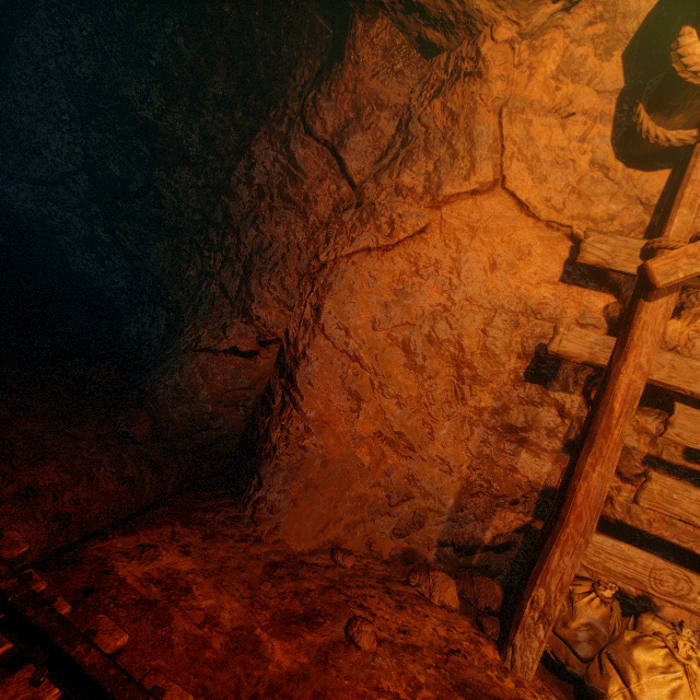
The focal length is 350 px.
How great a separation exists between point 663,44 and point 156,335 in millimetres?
5189

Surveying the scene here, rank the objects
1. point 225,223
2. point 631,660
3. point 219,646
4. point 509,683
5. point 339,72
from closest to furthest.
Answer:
point 219,646 → point 631,660 → point 509,683 → point 339,72 → point 225,223

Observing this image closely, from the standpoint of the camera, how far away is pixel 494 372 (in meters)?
3.07

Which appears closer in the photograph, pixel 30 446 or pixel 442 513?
pixel 30 446

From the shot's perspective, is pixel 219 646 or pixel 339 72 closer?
pixel 219 646

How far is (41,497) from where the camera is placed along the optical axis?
2.33 meters

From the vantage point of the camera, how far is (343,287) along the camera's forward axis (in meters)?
3.26

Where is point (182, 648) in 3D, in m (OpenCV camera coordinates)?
(-0.85, 1.51, 1.78)

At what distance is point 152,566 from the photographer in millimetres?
2195

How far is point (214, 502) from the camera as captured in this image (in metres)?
3.00

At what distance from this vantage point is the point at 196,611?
6.56 feet

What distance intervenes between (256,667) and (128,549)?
109cm

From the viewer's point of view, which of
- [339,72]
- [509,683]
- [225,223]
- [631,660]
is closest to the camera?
[631,660]

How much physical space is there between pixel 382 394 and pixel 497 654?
6.63 feet

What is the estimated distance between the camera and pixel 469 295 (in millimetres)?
3053

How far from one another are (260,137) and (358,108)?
3.76 feet

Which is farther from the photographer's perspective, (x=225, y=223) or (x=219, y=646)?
(x=225, y=223)

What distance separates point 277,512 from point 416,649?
1338 millimetres

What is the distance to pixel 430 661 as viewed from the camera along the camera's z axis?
220 centimetres

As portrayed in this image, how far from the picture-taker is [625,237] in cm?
248

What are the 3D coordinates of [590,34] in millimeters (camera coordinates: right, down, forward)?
(1746, -2294, 2545)

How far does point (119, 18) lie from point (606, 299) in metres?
6.10

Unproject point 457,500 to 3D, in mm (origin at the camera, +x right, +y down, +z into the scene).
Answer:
(969, 1353, 3148)
